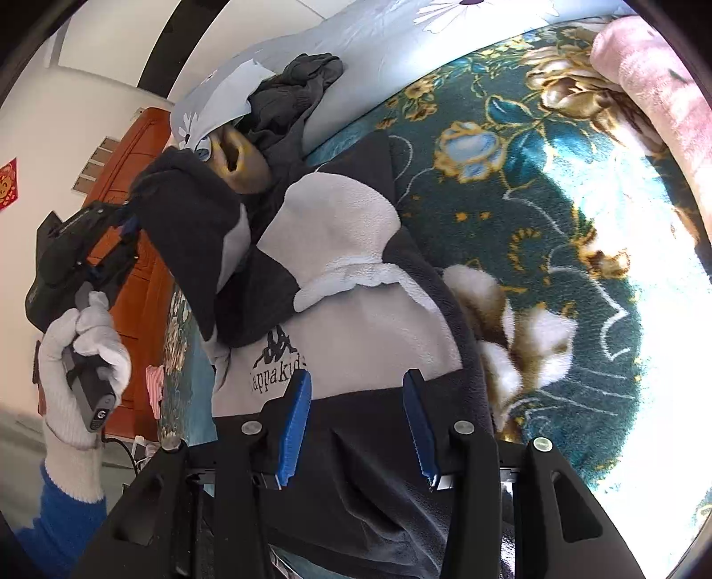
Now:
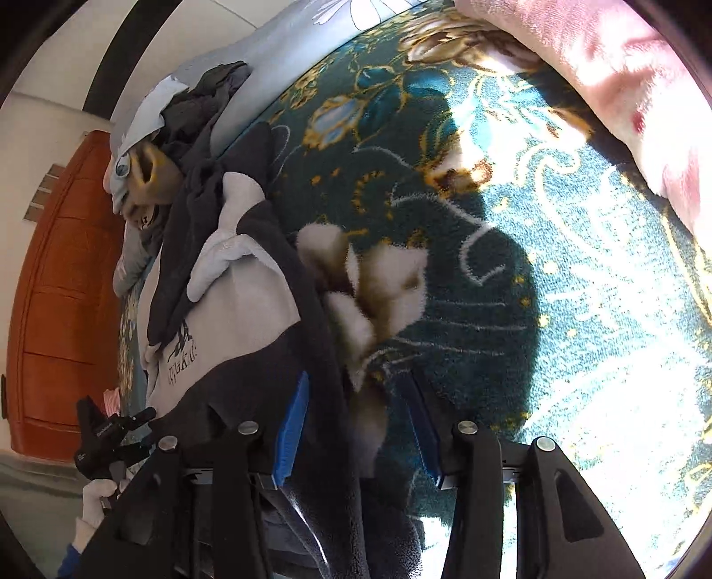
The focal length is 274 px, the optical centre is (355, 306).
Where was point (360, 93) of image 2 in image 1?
[496, 128]
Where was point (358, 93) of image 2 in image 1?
[493, 126]
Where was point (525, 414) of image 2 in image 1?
[620, 459]
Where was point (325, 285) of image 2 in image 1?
[478, 332]
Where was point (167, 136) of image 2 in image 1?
[255, 124]
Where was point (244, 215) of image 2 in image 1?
[388, 243]
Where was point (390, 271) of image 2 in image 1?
[545, 333]
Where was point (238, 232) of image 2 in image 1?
[385, 260]
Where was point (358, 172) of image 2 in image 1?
[512, 224]
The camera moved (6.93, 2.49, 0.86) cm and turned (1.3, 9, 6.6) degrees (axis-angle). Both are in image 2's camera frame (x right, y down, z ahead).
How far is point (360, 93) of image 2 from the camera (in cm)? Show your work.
Same point in image 1: (496, 128)
Lens distortion: too large to triangulate
Depth by eye ~ 18.1 cm
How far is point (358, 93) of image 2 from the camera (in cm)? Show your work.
Same point in image 1: (493, 126)
Lens distortion: too large to triangulate
Depth by eye ~ 18.4 cm
